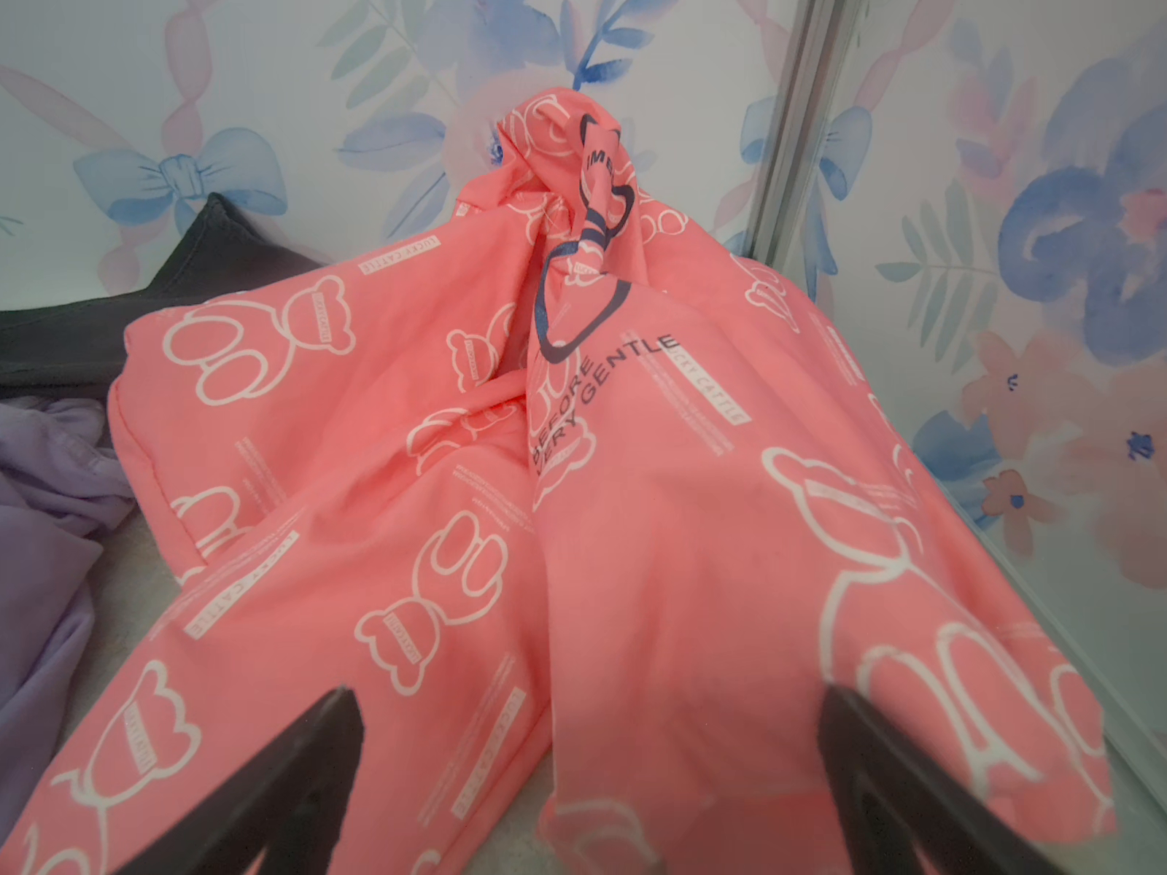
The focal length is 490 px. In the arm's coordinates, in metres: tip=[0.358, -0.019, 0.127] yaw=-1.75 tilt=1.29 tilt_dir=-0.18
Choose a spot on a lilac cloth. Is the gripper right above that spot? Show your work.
Lilac cloth: at (26, 487)
Spot straight below the gripper: (585, 745)
Offset right in the image ≈ -0.251 m
Offset up in the image ≈ 0.114 m
Image right, in the arm's axes = (cos(yaw), sin(yaw)) = (cos(-1.75), sin(-1.75)) = (-0.178, -0.984)
Image up, in the arm's axes = (-sin(yaw), cos(yaw)) = (0.984, -0.178)
Move = offset right · image right + offset up · image up = -0.251 · (-0.178, -0.984) + 0.114 · (0.984, -0.178) = (0.157, 0.227) m
New position = tip + move = (0.358, -0.019) + (0.157, 0.227) = (0.515, 0.208) m
Length of the move = √(0.157² + 0.227²) = 0.276 m
Lined up (within 0.02 m)? 0.276 ≥ 0.02, so no
